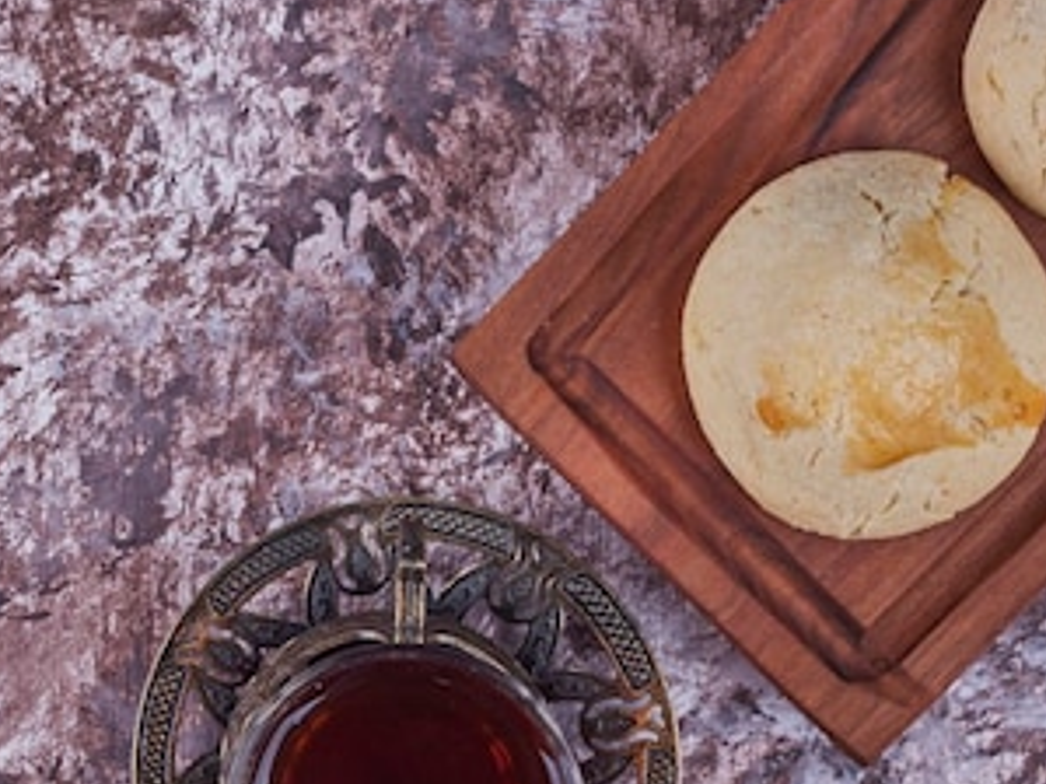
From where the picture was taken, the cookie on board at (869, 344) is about 56.1 cm away.
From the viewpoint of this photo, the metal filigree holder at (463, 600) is 61.2 cm away.
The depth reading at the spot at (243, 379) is 63.8 cm.
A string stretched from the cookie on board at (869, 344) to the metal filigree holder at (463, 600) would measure 9.9 cm.
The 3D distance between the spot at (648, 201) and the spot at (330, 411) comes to 8.4 cm.
